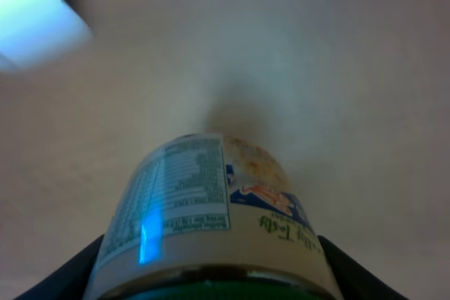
The side-to-side move that centers the gripper on the scanner is 145 mm to the left.
The up/down move of the end effector in its own frame that lines it up with the scanner is 69 mm up.
The distance from the camera to the scanner is 191 mm.
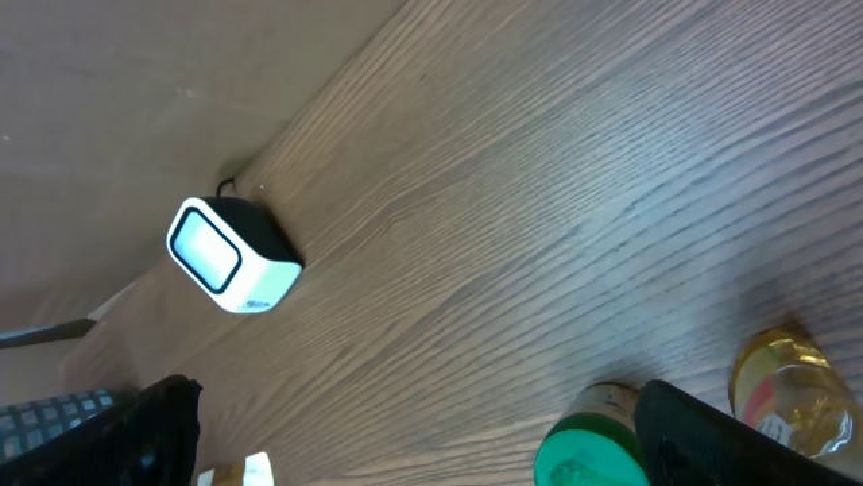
The side-to-side move that centers the gripper on the green-lidded jar at pixel <583, 458> is 87 mm to the right.
The up/down move of the end effector in its own frame that lines it up with the green-lidded jar at pixel <583, 458> is 142 mm down.
The distance from the camera to the green-lidded jar at pixel <583, 458> is 245 mm.
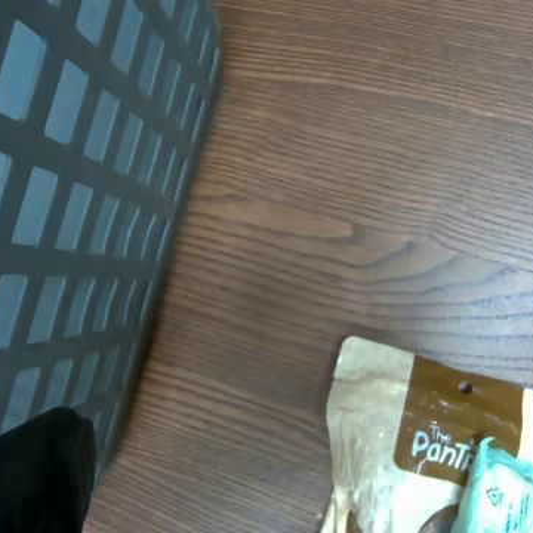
The side-to-side move that centers the gripper on the grey basket at pixel <8, 222> is 95 mm to the left.
The up/down move of the end effector in its own frame that lines it up with the grey basket at pixel <8, 222> is 20 mm up.
The distance from the camera to the grey basket at pixel <8, 222> is 147 mm.
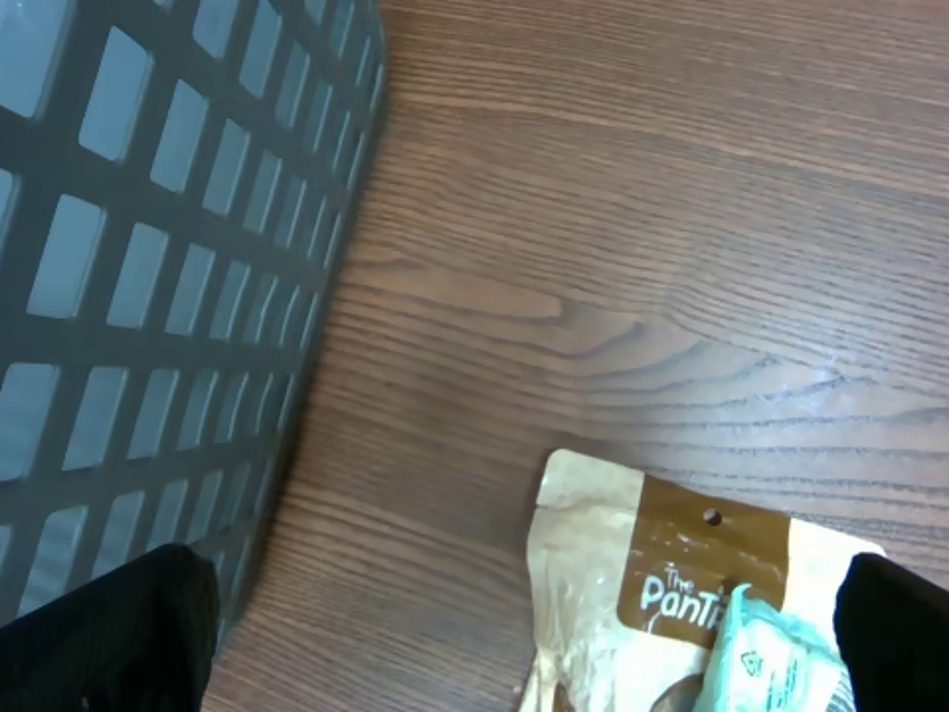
The side-to-side move that centers the gripper on the snack bag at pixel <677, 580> is 68 mm to the right.
The distance from the camera to the snack bag is 271 mm.
